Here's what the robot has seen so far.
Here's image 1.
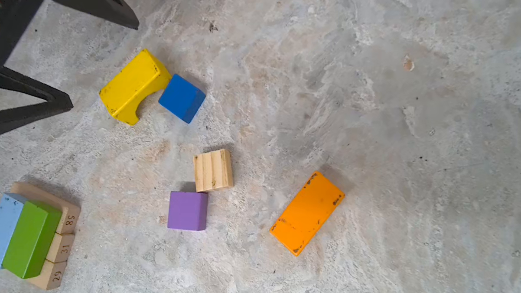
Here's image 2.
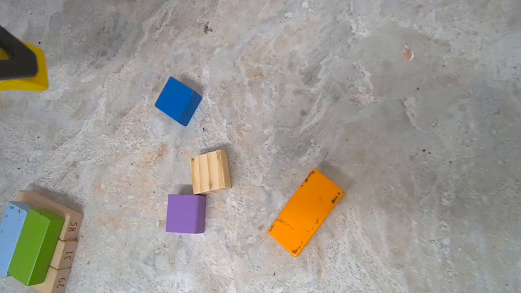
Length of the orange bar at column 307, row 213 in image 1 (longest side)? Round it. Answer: Approximately 6 centimeters.
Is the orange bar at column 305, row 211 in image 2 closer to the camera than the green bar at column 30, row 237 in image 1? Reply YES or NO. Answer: YES.
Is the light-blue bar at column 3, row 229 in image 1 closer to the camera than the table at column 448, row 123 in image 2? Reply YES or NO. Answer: NO.
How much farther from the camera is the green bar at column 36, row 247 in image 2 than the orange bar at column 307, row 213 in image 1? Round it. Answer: 4 centimeters.
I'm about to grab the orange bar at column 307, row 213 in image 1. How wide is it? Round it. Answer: Approximately 3 centimeters.
